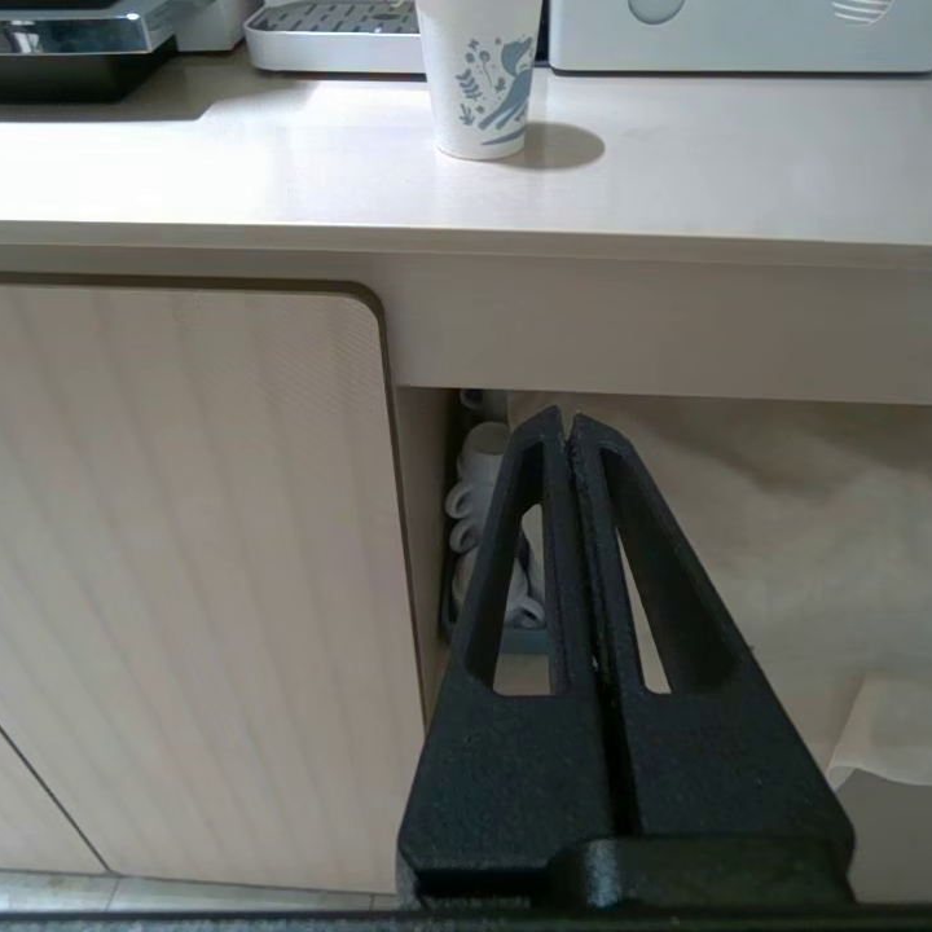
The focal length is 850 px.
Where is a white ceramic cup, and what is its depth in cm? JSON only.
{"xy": [484, 111], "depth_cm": 46.7}
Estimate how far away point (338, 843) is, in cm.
91.2
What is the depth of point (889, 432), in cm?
72.0
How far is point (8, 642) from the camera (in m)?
0.687
